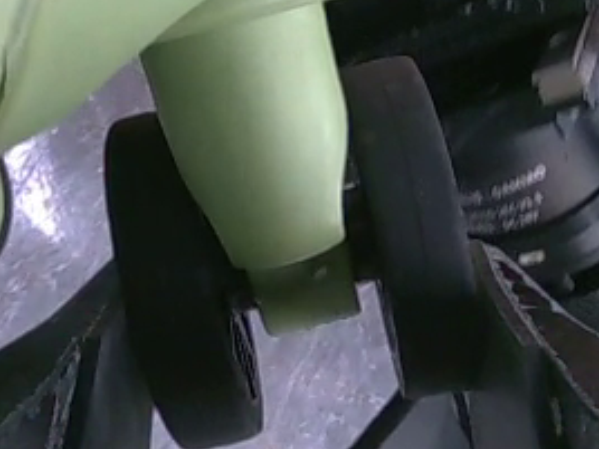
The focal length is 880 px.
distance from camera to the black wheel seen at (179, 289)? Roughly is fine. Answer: 13 centimeters or so.
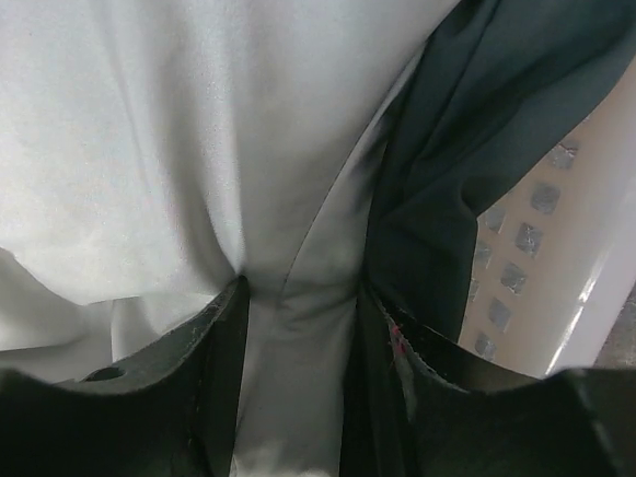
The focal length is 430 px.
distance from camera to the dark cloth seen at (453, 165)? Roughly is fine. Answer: 11 centimeters or so.
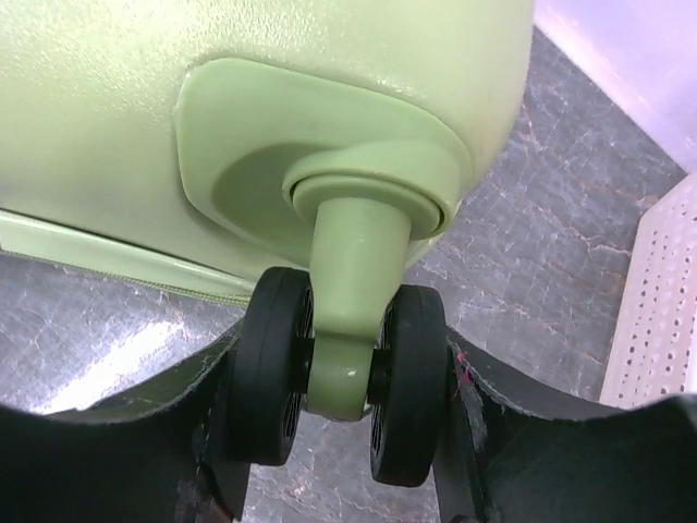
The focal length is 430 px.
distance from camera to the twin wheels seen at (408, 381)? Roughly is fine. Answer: 10 centimeters or so.
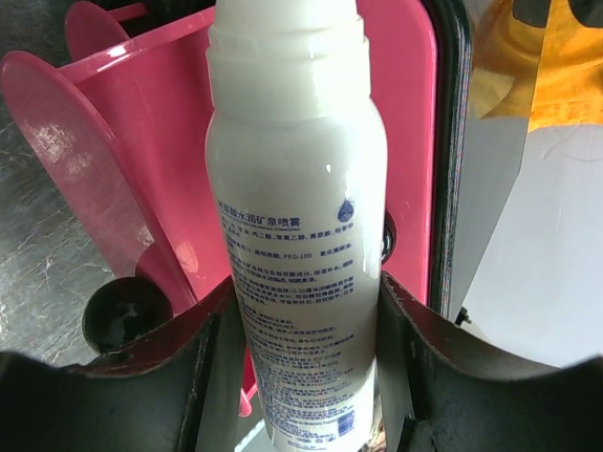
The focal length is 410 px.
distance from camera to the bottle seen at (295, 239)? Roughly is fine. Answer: 9 centimeters or so.
